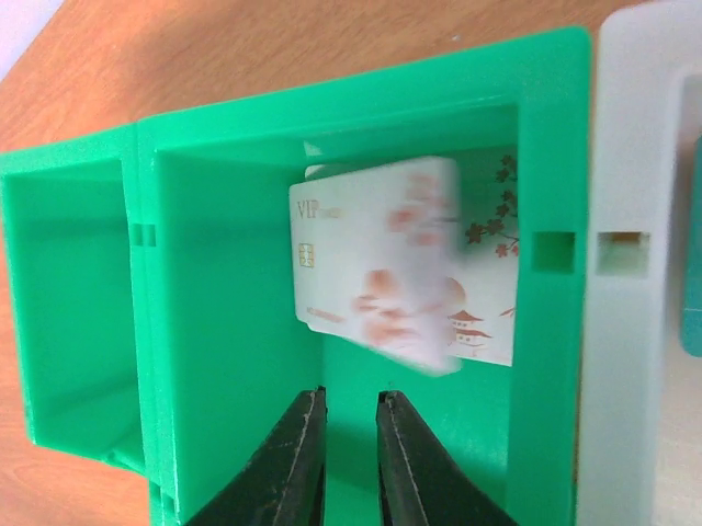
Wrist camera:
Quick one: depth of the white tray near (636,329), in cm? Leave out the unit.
6.4

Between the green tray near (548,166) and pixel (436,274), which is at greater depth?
pixel (436,274)

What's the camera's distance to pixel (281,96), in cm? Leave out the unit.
9.7

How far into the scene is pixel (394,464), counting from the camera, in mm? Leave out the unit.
66

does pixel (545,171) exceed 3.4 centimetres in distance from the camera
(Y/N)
Y

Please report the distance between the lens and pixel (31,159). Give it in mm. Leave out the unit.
175

